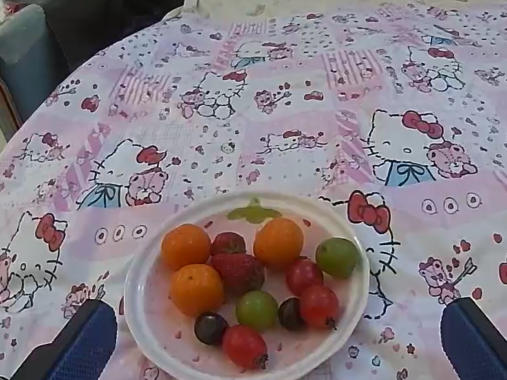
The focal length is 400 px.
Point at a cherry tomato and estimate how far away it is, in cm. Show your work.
Location: (320, 308)
Edges: (299, 307), (340, 307)
Span in pixels = 340 - 299 = 41 px
Actual span ~ 2.9 cm
Depth = focal length * actual span / span in pixels = 400 * 2.9 / 41 = 28.3 cm
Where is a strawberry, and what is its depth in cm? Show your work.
Location: (242, 273)
Edges: (221, 277), (261, 263)
Span in pixels = sqrt((261 - 221)**2 + (277 - 263)**2) = 42 px
Actual span ~ 3.4 cm
Depth = focal length * actual span / span in pixels = 400 * 3.4 / 42 = 32.4 cm
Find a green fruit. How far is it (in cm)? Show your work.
Location: (335, 256)
Edges: (318, 247), (356, 266)
Span in pixels = sqrt((356 - 318)**2 + (266 - 247)**2) = 42 px
Actual span ~ 3.3 cm
Depth = focal length * actual span / span in pixels = 400 * 3.3 / 42 = 31.4 cm
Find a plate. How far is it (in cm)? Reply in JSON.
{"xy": [159, 329], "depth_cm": 29.3}
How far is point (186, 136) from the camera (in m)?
0.500
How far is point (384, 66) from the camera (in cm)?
54.9
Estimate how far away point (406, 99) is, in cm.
48.7
